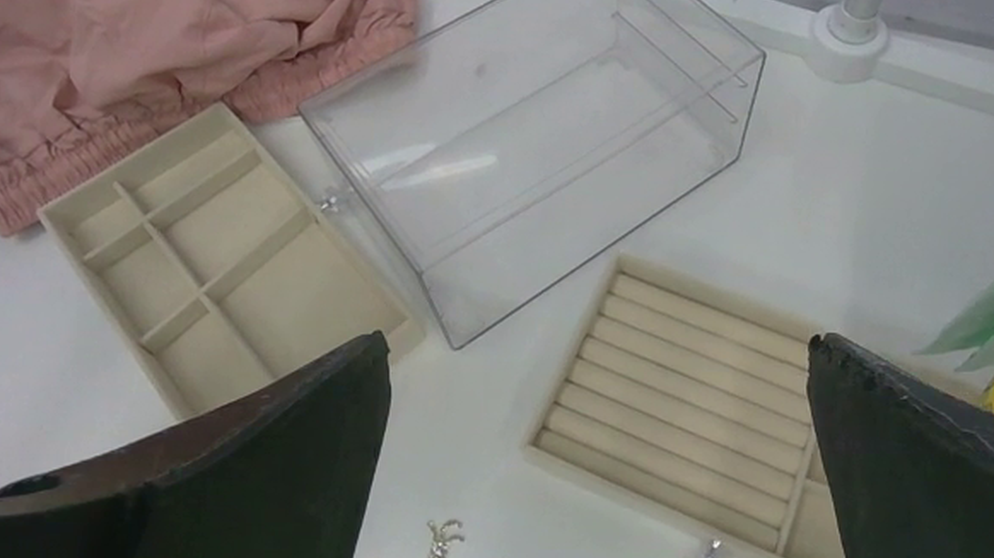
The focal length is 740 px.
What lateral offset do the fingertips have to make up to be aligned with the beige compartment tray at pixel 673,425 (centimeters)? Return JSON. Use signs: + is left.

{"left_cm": -4.1}

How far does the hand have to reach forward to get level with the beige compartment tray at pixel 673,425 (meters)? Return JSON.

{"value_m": 0.110}

